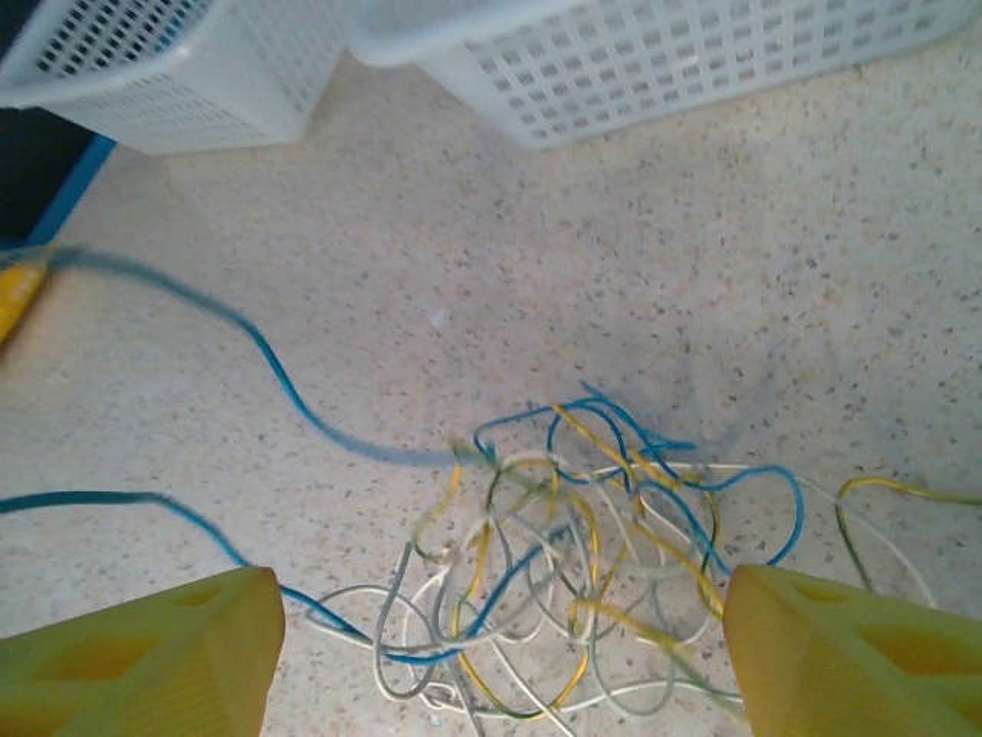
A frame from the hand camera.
With a tolerance of 50 mm, is the gripper pointed at the white basket near (557, 72)?
a. Yes b. No
b. No
tcp to the white basket near (557, 72) along the approach axis, how far
a. 98 mm b. 205 mm c. 141 mm
b. 205 mm
